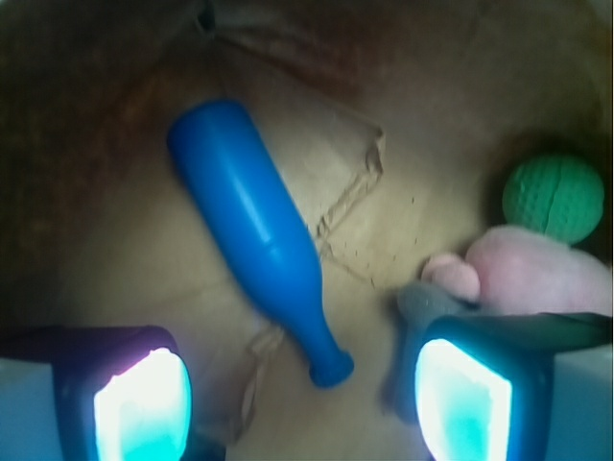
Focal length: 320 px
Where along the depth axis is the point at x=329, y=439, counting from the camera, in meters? ~0.129 meters
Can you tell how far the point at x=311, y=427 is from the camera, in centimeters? ~13.0 centimeters
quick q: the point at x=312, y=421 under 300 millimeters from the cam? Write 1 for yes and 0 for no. 1
